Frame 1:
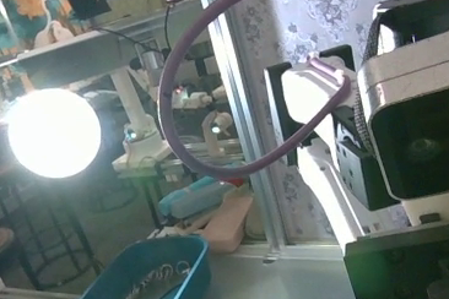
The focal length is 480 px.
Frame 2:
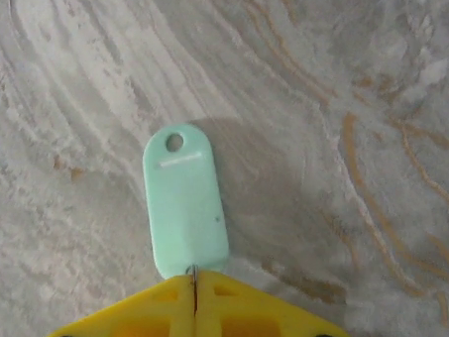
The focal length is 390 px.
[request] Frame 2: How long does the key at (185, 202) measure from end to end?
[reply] 4.2 centimeters.
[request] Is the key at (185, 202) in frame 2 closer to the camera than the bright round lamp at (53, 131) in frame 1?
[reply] Yes.
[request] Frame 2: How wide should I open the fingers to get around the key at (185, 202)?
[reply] 2.2 centimeters.
